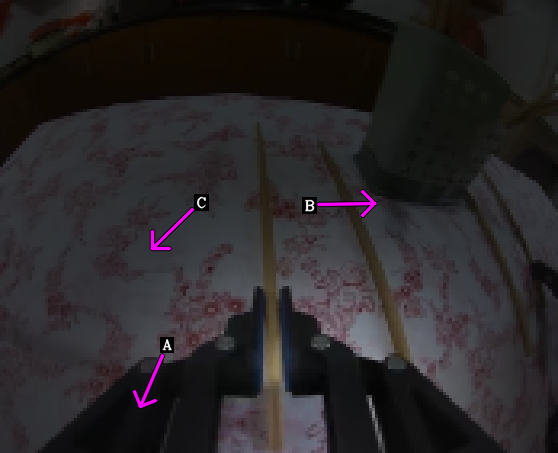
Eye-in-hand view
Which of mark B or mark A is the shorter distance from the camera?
mark A

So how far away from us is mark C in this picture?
roughly 139 millimetres

